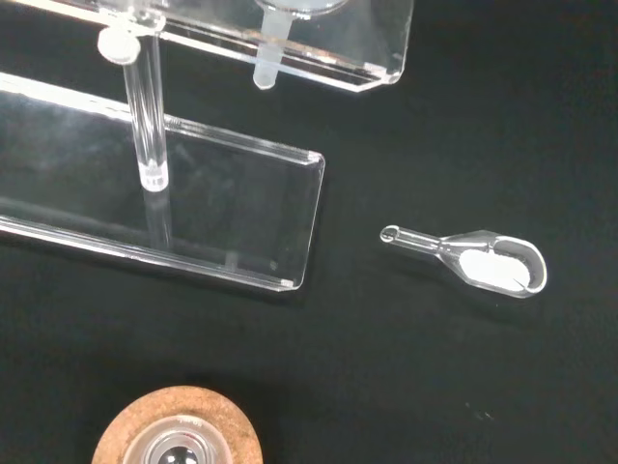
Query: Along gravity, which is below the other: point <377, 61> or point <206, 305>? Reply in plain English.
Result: Point <206, 305> is lower.
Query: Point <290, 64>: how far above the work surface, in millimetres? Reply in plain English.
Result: It's 175 millimetres up.
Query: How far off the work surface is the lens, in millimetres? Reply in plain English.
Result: The camera is at 326 millimetres.
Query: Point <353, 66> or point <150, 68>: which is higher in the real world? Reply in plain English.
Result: It's point <353, 66>.
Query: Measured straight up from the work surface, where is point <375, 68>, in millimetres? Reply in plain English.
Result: It's 181 millimetres up.
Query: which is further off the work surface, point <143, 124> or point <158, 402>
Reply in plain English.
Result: Point <143, 124> is higher.
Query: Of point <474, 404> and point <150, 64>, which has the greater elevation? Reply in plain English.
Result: Point <150, 64> is higher.
